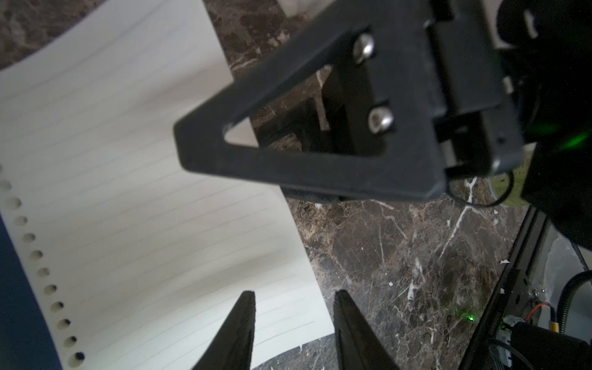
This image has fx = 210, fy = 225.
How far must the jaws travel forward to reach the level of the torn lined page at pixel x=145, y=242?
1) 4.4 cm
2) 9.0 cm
1
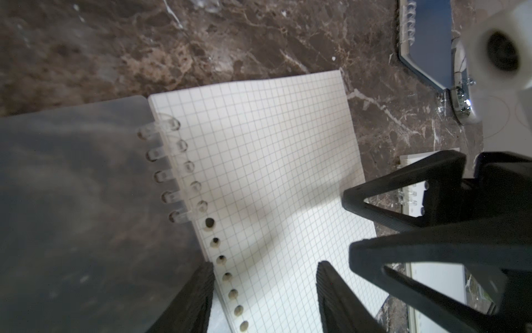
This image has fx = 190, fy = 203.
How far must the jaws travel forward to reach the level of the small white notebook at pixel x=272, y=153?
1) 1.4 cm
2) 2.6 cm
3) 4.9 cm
3
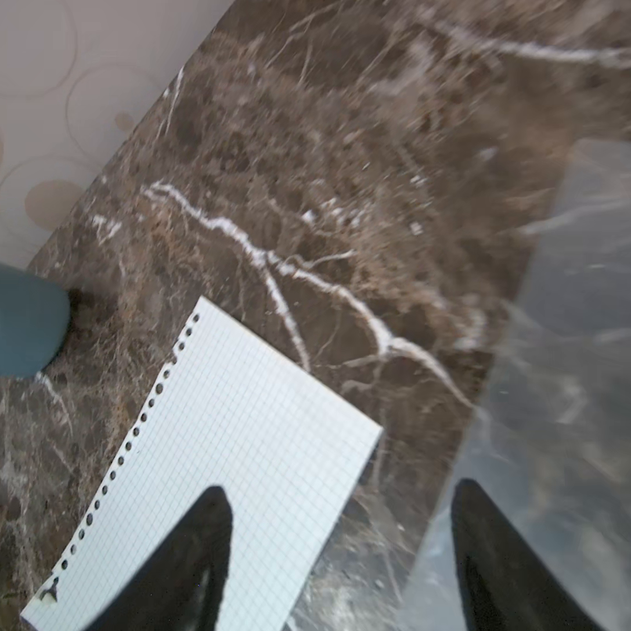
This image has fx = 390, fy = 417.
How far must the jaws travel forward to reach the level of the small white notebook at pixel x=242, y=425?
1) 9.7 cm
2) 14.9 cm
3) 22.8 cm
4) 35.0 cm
1
